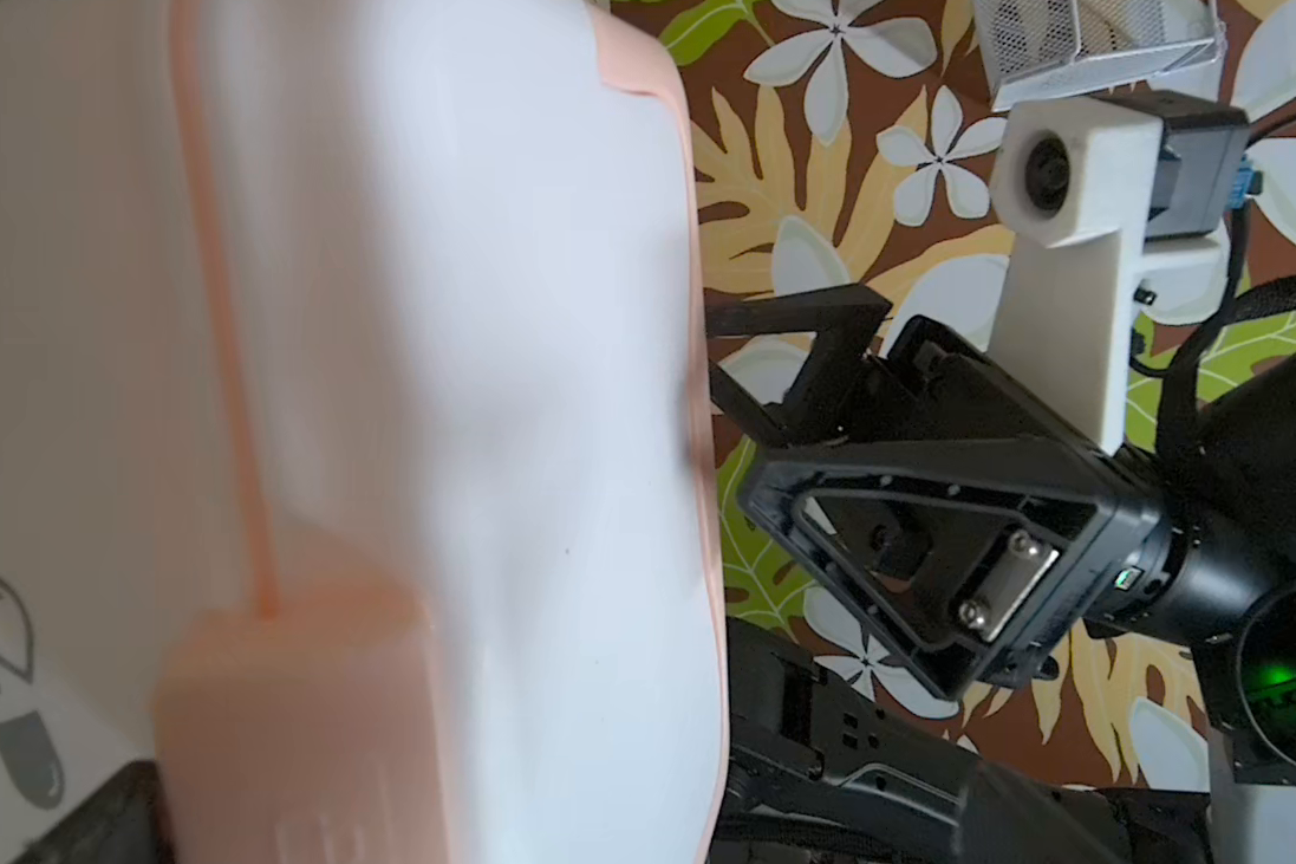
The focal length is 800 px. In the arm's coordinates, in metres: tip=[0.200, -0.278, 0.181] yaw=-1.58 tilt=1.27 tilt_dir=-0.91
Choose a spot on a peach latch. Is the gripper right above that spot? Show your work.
Peach latch: at (316, 817)
Spot straight below the gripper: (45, 736)
Gap right in the picture ≈ -0.014 m (measured parallel to the ground, though from here the point appears right of the landing spot)
Gap up in the picture ≈ 0.001 m
Picture right, in the arm's axes = (cos(yaw), sin(yaw)) = (cos(-1.58), sin(-1.58)) = (-0.009, -1.000)
Picture up, in the arm's axes = (-sin(yaw), cos(yaw)) = (1.000, -0.009)
Move = gap right * picture right + gap up * picture up = -0.014 * (-0.009, -1.000) + 0.001 * (1.000, -0.009) = (0.001, 0.014) m
Target = tip + move = (0.200, -0.278) + (0.001, 0.014) = (0.201, -0.264) m
Distance to move = sqrt(0.001^2 + 0.014^2) = 0.014 m
Lined up (within 0.02 m)? 0.014 < 0.02, so yes
